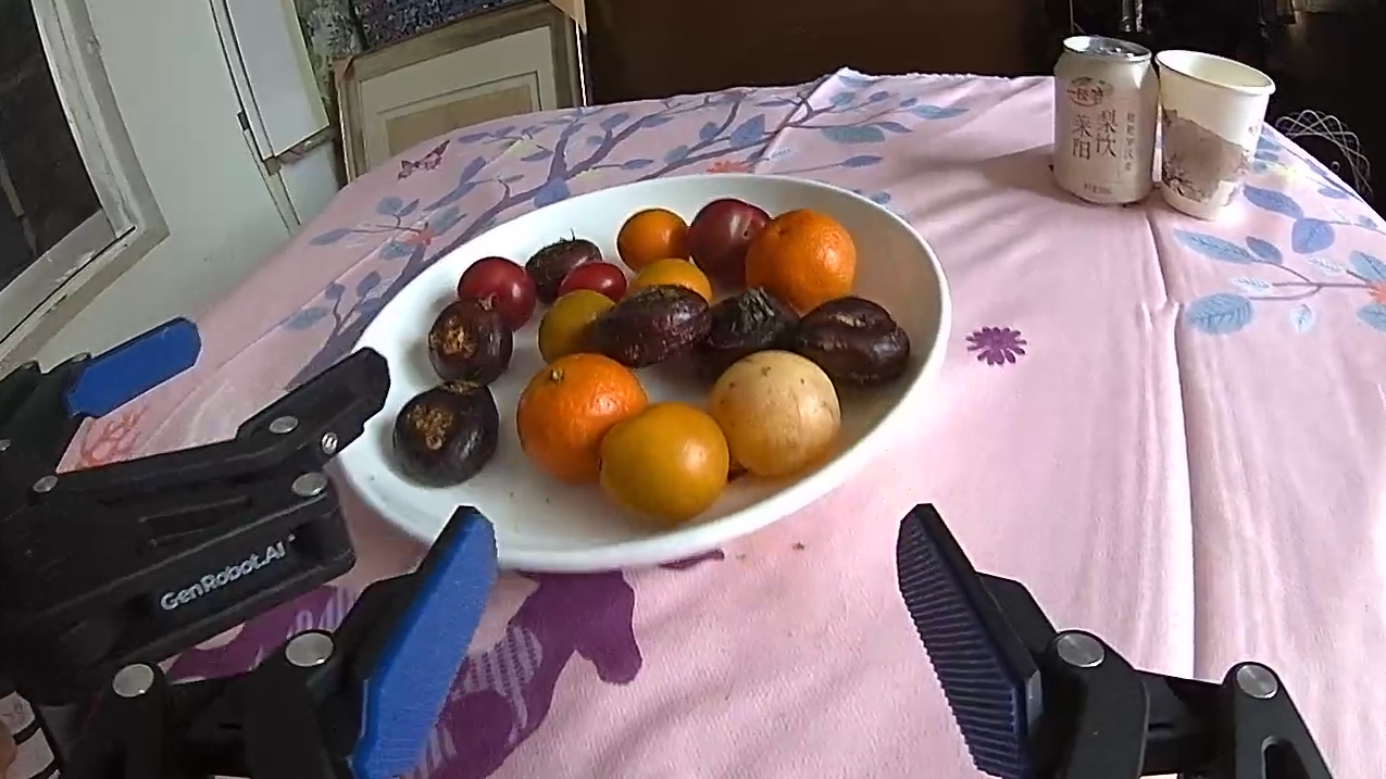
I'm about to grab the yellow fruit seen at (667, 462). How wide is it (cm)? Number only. 3.8
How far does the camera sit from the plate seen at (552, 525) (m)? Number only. 0.213
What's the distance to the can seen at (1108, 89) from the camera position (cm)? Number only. 29.1
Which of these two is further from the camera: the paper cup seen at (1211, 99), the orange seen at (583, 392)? paper cup
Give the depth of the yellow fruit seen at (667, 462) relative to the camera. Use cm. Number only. 18.8
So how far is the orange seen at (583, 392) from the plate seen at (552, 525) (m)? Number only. 0.046
